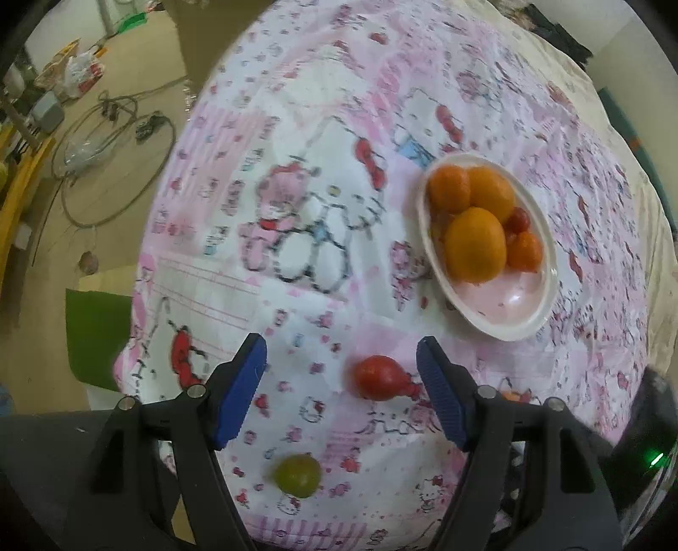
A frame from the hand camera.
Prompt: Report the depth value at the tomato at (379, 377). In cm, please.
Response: About 16.0 cm.

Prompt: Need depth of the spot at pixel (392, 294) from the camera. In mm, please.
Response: About 192 mm.

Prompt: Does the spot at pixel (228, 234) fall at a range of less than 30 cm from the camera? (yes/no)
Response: Yes.

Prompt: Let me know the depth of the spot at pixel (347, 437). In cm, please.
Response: About 15.9 cm.

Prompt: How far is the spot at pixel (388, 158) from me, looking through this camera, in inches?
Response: About 8.4 in.

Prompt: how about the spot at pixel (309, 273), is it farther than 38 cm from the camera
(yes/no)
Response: No.

